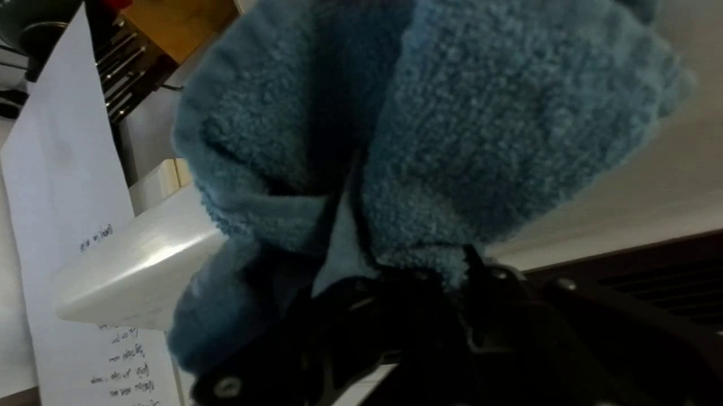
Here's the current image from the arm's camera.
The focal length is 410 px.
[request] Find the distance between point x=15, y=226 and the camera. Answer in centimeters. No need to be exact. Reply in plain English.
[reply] The distance from the camera to point x=15, y=226 is 94 centimeters.
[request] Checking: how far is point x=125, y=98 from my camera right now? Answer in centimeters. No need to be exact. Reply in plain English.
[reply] The range from the camera to point x=125, y=98 is 75 centimeters.
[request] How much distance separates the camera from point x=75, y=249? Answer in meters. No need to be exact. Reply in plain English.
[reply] Relative to the camera, point x=75, y=249 sits at a depth of 0.72 meters.
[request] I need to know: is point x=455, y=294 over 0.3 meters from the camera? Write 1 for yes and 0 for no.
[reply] 0
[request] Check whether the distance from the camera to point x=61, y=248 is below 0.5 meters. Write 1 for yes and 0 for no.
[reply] 0
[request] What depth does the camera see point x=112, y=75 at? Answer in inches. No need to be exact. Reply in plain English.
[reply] The range from the camera to point x=112, y=75 is 29 inches.
